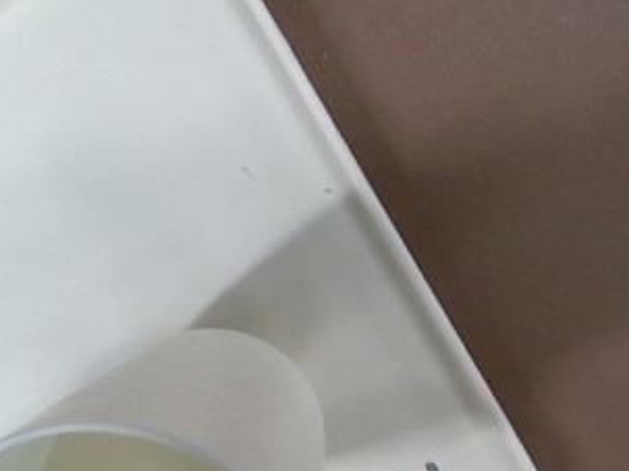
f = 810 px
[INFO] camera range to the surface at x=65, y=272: 23.1 centimeters
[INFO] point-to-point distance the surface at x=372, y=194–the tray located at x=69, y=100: 8.4 centimeters
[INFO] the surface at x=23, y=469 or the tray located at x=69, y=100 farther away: The tray located at x=69, y=100
